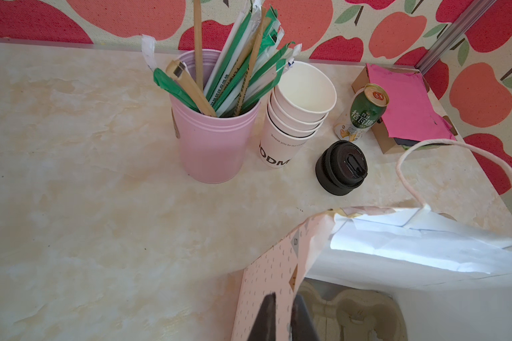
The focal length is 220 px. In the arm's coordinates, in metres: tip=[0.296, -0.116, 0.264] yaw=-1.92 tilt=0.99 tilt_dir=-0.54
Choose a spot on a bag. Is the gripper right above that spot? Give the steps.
Bag: at (418, 244)
Spot straight below the gripper: (228, 308)
Error right in the picture ≈ 0.110 m
Error up in the picture ≈ 0.036 m
Picture right, in the arm's axes = (cos(yaw), sin(yaw)) = (cos(-1.92), sin(-1.92)) = (-0.342, -0.940)
Picture up, in the arm's axes = (-sin(yaw), cos(yaw)) = (0.940, -0.342)
Move = error right * picture right + error up * picture up = 0.110 * (-0.342, -0.940) + 0.036 * (0.940, -0.342) = (-0.004, -0.116) m
Goal = tip + move = (0.296, -0.116) + (-0.004, -0.116) = (0.292, -0.232) m
Length of the move = sqrt((-0.004)^2 + (-0.116)^2) = 0.116 m
Lined up (within 0.02 m)? 0.116 >= 0.02, so no
